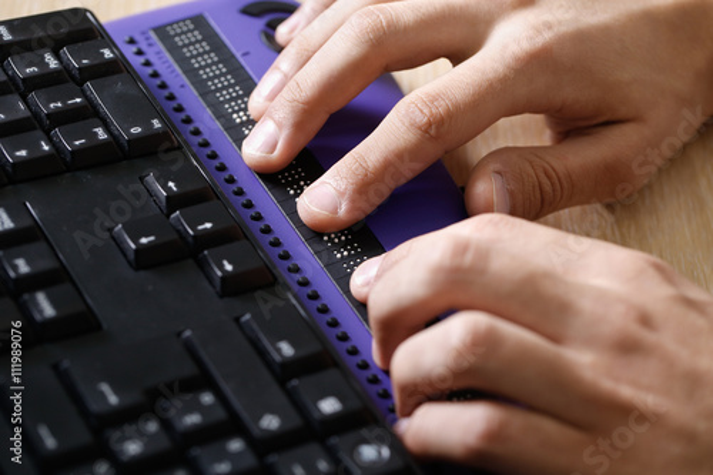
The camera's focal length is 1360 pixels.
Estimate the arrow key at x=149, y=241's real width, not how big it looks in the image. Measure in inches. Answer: 0.7 in
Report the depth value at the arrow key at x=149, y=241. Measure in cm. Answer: 30.3 cm
